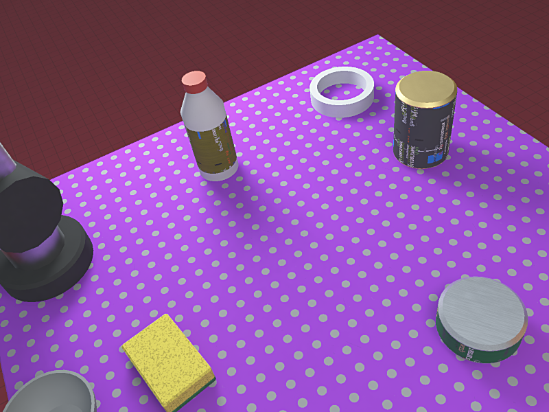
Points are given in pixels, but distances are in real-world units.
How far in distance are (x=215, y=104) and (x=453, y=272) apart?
35.3cm

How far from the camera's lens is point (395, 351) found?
561 millimetres

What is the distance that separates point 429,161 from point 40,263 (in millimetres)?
504

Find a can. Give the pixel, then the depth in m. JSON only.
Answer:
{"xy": [423, 119], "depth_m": 0.662}

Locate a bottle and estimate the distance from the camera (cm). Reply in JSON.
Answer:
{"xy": [208, 129], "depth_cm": 69.7}

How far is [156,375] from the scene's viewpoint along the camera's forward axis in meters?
0.548

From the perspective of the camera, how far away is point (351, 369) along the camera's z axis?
0.554 meters

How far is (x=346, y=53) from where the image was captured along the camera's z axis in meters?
0.936

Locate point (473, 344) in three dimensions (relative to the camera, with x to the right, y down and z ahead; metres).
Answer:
(0.190, 0.132, 0.519)

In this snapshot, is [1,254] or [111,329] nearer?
[111,329]

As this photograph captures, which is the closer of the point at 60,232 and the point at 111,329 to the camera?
the point at 111,329

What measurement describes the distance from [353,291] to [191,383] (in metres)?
0.203

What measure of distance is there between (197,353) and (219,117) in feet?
0.981

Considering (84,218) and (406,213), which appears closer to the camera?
(406,213)

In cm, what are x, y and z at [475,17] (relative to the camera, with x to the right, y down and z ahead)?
(87.1, -81.4, 234.8)

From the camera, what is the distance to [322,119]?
825 mm

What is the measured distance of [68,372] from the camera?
55.2 cm

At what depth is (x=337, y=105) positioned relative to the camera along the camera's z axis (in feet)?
2.644

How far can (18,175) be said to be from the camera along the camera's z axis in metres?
0.572
